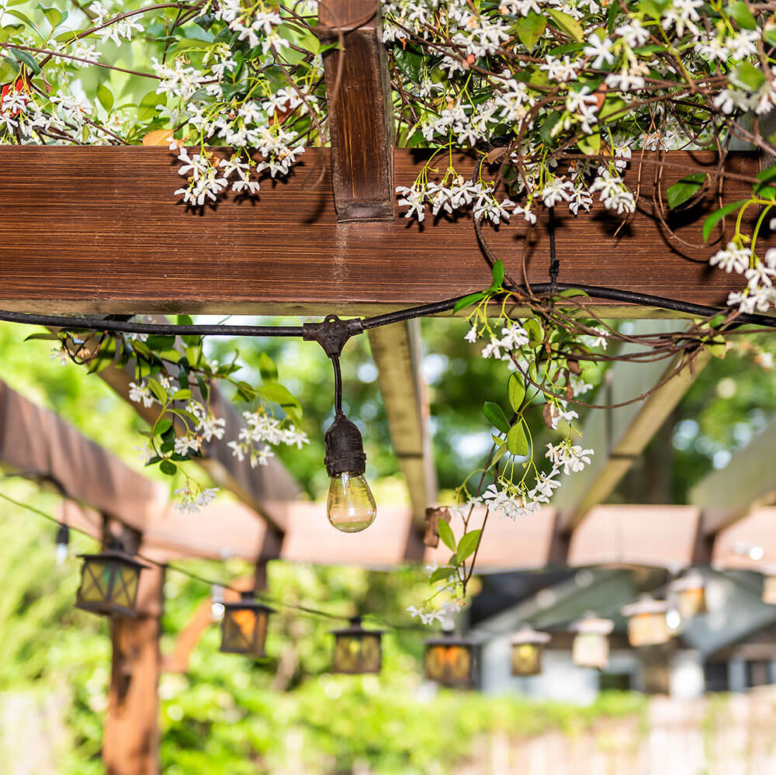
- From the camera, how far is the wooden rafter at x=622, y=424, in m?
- It's 1.850 meters away.
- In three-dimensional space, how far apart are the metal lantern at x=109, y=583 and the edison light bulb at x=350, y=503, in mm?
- Approximately 865 millimeters.
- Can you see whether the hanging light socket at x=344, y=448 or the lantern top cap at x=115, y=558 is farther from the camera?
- The lantern top cap is further.
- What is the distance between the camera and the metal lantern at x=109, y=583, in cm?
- Maybe 199.7 centimeters.
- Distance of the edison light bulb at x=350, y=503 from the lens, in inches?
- About 49.2 inches from the camera.
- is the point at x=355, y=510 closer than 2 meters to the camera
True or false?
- true
